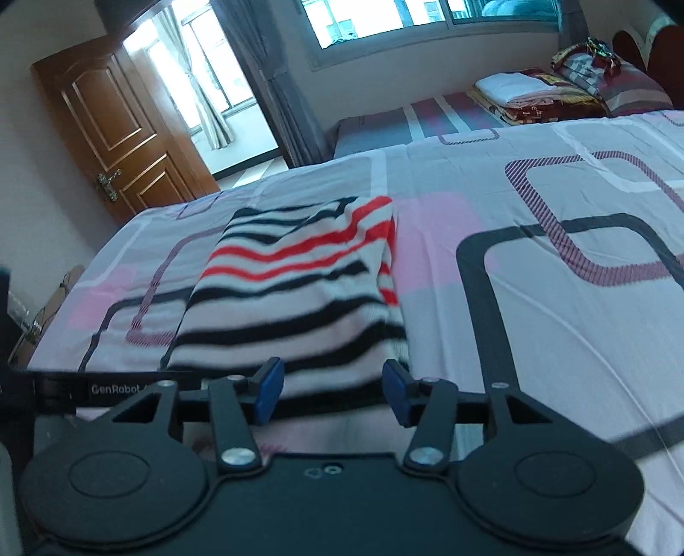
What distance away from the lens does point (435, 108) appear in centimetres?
145.1

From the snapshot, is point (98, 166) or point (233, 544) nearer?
point (233, 544)

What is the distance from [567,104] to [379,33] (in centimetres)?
111.1

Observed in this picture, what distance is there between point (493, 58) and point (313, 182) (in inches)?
67.46

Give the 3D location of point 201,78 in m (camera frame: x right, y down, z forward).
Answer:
(-1.520, -2.402, 2.786)

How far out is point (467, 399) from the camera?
8.5 centimetres

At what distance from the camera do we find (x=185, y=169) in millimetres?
2028

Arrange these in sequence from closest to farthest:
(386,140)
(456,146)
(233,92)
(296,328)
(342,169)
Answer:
(296,328) < (456,146) < (342,169) < (386,140) < (233,92)

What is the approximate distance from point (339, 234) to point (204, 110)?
144.79 inches

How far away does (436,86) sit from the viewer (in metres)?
1.529

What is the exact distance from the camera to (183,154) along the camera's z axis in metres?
2.014

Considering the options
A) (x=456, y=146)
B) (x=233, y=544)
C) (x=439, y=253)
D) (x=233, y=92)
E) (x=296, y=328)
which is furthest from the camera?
(x=233, y=92)

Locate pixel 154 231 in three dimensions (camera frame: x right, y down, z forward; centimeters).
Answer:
(-40.7, -13.4, 62.5)

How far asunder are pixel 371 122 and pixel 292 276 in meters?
1.560

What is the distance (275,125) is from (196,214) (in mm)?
1485

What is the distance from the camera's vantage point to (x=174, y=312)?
40.2 centimetres

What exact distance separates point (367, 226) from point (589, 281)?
0.753 ft

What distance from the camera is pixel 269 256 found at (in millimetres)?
343

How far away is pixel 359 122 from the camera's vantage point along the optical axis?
160.7cm

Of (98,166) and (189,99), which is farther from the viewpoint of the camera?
(189,99)

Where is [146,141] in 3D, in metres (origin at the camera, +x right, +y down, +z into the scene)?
(-1.258, -0.994, 1.680)

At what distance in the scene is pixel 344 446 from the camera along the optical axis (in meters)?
0.202

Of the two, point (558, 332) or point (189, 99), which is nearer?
point (558, 332)
